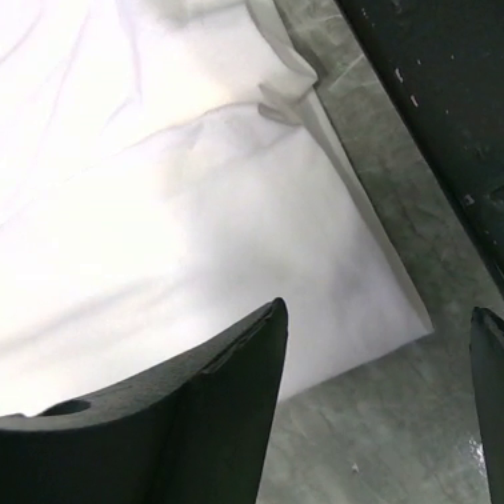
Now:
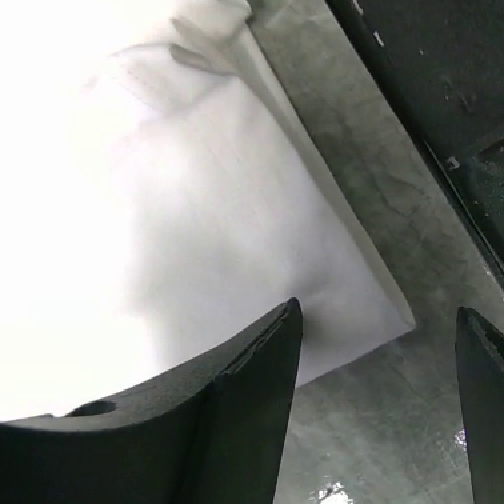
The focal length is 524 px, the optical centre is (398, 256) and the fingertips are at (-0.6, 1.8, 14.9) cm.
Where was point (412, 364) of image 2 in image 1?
[429, 365]
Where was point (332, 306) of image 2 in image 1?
[364, 310]
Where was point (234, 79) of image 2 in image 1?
[301, 129]
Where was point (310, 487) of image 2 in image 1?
[337, 467]
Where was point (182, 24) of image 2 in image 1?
[266, 88]
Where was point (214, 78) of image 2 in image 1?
[287, 128]
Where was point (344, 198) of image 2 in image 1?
[380, 223]
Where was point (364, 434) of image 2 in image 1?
[387, 422]
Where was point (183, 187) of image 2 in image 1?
[255, 210]
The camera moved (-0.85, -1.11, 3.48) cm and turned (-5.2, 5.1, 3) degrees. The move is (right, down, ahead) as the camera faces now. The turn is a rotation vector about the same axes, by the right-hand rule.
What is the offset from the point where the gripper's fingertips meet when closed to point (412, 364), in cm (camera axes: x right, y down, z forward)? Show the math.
Same point in image 1: (429, 365)
Lens distortion: small
With the camera's turn undone = (429, 365) rotated by (5.2, -5.1, -3) degrees = (387, 315)
Parallax in y = 315 - 364 = -49 px
Pixels from centre = 315 - 256 = 59 px
Depth = (focal length × move down - pixels from centre × move ahead) / parallax = (524 × (-1.11) - 59 × 3.48) / (-49) = (-581.64 - 205.32) / (-49) = -786.96 / (-49) = 16.1 cm
Right of the camera = (x - centre x) × depth / focal length = (412 - 398) × 16.1 / 524 = 0.4 cm
Down from the camera = (y - centre y) × depth / focal length = (364 - 256) × 16.1 / 524 = 3.3 cm
Offset = (right, down, depth) - fingertips = (0.4, 3.3, 16.1) - (-0.6, 1.8, 14.9) = (1.0, 1.5, 1.2) cm
Between the fingers? no
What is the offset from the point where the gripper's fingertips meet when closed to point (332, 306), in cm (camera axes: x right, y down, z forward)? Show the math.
Same point in image 1: (364, 310)
Lens distortion: small
With the camera's turn undone = (364, 310) rotated by (5.2, -5.1, -3) degrees = (319, 265)
Parallax in y = 265 - 306 = -41 px
Pixels from centre = 265 - 256 = 9 px
Depth = (focal length × move down - pixels from centre × move ahead) / parallax = (524 × (-1.11) - 9 × 3.48) / (-41) = (-581.64 - 31.32) / (-41) = -612.96 / (-41) = 15.0 cm
Right of the camera = (x - centre x) × depth / focal length = (332 - 398) × 15.0 / 524 = -1.9 cm
Down from the camera = (y - centre y) × depth / focal length = (306 - 256) × 15.0 / 524 = 1.4 cm
Offset = (right, down, depth) - fingertips = (-1.9, 1.4, 15.0) - (-0.6, 1.8, 14.9) = (-1.3, -0.4, 0.1) cm
Between the fingers? yes
